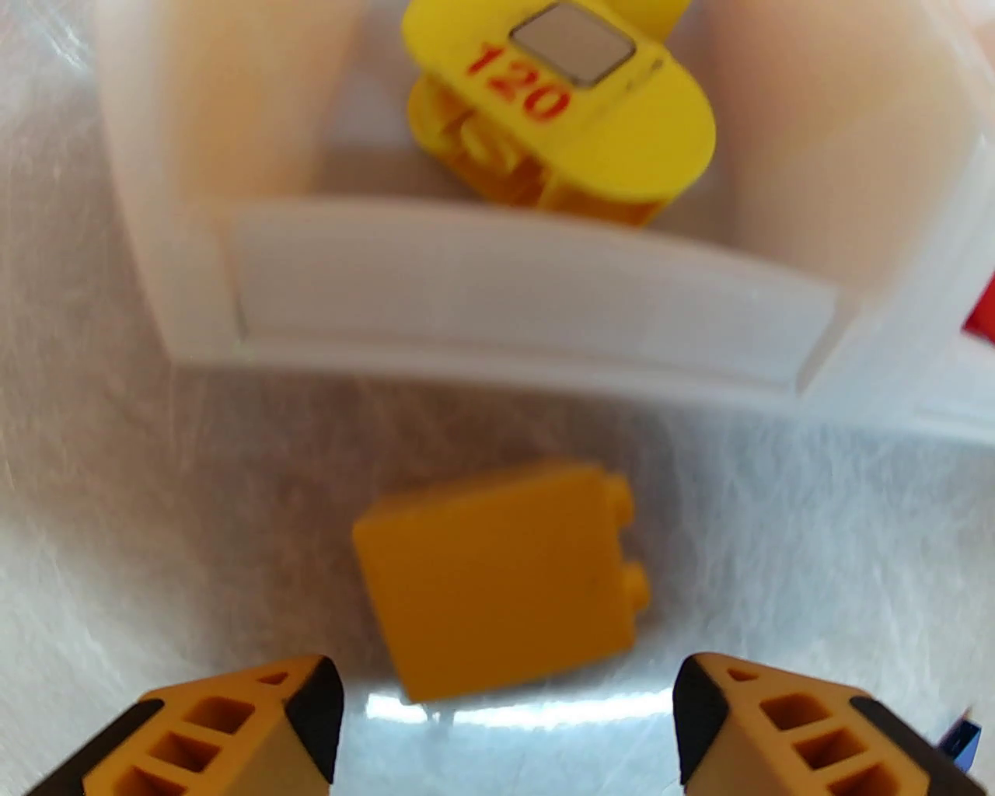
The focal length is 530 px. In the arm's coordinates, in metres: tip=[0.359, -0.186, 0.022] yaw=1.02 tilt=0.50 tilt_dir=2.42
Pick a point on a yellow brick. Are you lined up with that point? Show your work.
Yellow brick: pixel (499, 574)
Where the gripper would land: (467, 658)
Offset right in the picture ≈ 0.003 m
Offset up in the picture ≈ 0.022 m
Picture right, in the arm's axes = (cos(yaw), sin(yaw)) = (cos(1.02), sin(1.02)) = (0.523, 0.852)
Picture up, in the arm's axes = (-sin(yaw), cos(yaw)) = (-0.852, 0.523)
Move = offset right × picture right + offset up × picture up = 0.003 × (0.523, 0.852) + 0.022 × (-0.852, 0.523) = (-0.017, 0.014) m
New position = tip + move = (0.359, -0.186) + (-0.017, 0.014) = (0.342, -0.172) m
Distance to move = √((-0.017)² + 0.014²) = 0.022 m
Lined up (within 0.02 m)? 0.022 ≥ 0.02, so no
